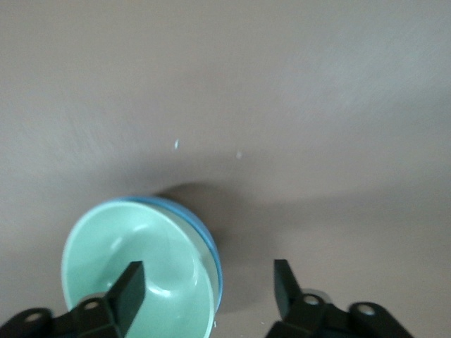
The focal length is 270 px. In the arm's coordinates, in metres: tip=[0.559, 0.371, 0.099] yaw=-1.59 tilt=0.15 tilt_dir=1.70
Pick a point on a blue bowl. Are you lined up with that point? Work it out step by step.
Blue bowl: at (209, 240)
Where the gripper would land: (229, 219)
Error right in the picture ≈ -0.008 m
Error up in the picture ≈ 0.001 m
Picture right, in the arm's axes = (cos(yaw), sin(yaw)) = (cos(-1.59), sin(-1.59)) = (-0.019, -1.000)
Picture up, in the arm's axes = (-sin(yaw), cos(yaw)) = (1.000, -0.019)
Move = error right * picture right + error up * picture up = -0.008 * (-0.019, -1.000) + 0.001 * (1.000, -0.019) = (0.001, 0.008) m
New position = tip + move = (0.559, 0.371) + (0.001, 0.008) = (0.560, 0.379) m
Length of the move = sqrt(0.001^2 + 0.008^2) = 0.008 m
Lined up (within 0.02 m)? 0.008 < 0.02, so yes
